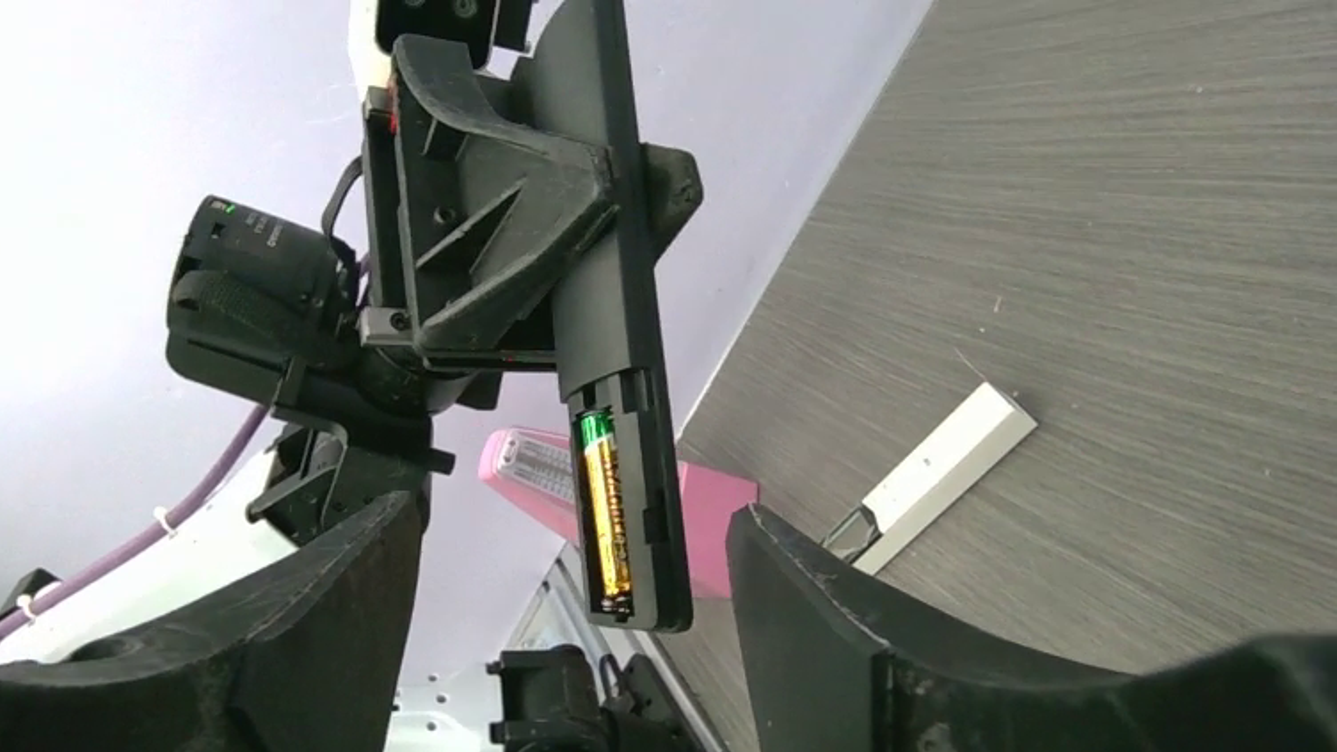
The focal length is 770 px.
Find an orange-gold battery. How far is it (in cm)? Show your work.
Location: (596, 425)
Opposite edges: (594, 414), (619, 611)
Span in the image = √((619 − 594)² + (611 − 414)²) = 199 px
True span ≈ 4.4 cm
Depth = focal length × true span ÷ span in the image = 770 × 4.4 ÷ 199 = 17.0 cm
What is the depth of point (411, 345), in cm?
22.0
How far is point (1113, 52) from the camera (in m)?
0.469
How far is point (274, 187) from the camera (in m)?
0.617
